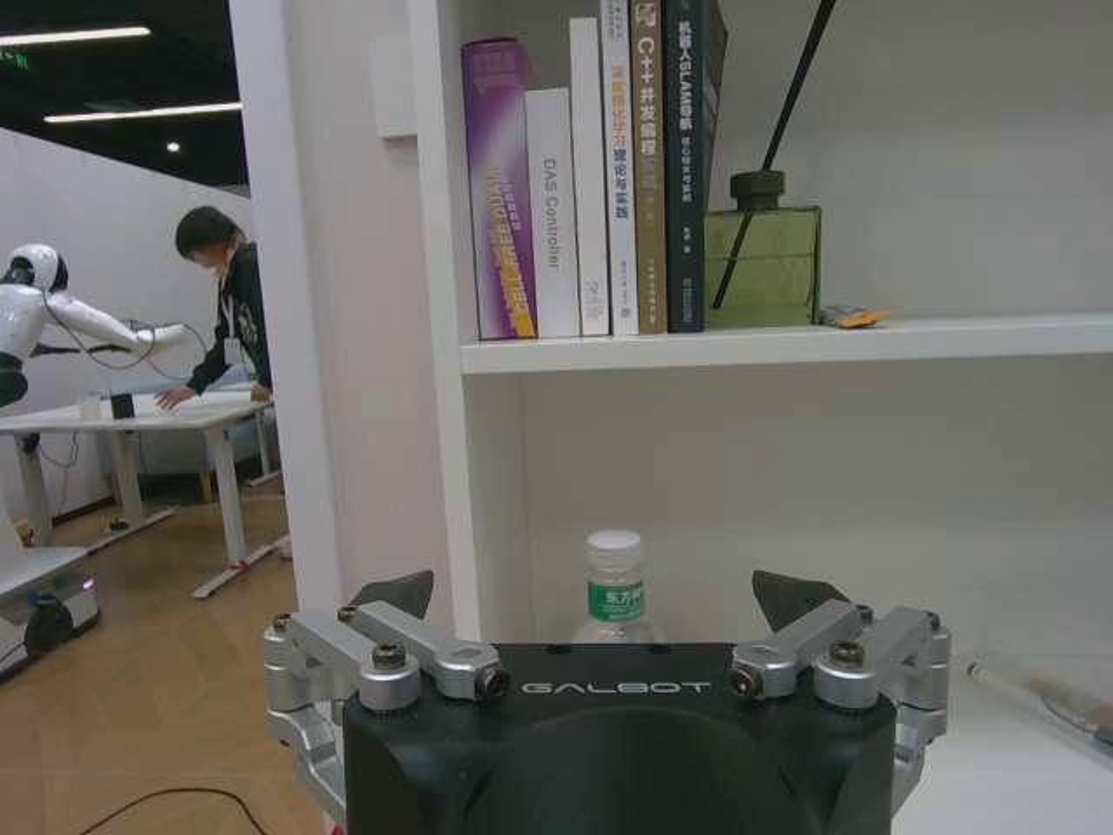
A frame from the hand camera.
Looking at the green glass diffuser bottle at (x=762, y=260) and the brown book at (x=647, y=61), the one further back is the green glass diffuser bottle.
